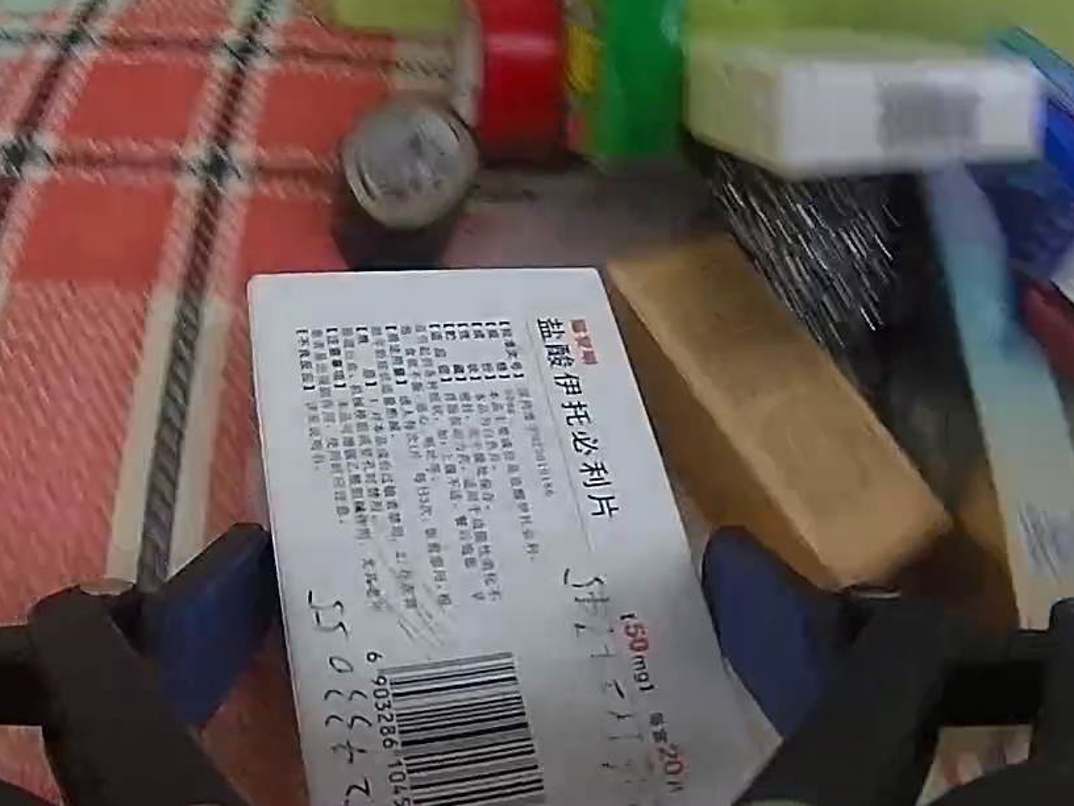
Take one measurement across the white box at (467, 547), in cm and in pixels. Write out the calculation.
Physical span: about 6.1 cm
Endpoints: (277, 568), (684, 524)
Span in pixels = sqrt((684 - 277)^2 + (568 - 524)^2) = 409 px
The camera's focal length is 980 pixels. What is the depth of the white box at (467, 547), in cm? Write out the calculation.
Distance from the camera = focal length * physical span / span in pixels = 980 * 6.1 / 409 = 14.6 cm
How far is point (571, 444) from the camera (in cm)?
15.1
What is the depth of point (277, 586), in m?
0.142
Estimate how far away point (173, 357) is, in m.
0.189
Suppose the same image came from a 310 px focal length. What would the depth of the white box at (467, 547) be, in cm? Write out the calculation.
Distance from the camera = focal length * physical span / span in pixels = 310 * 6.1 / 409 = 4.6 cm
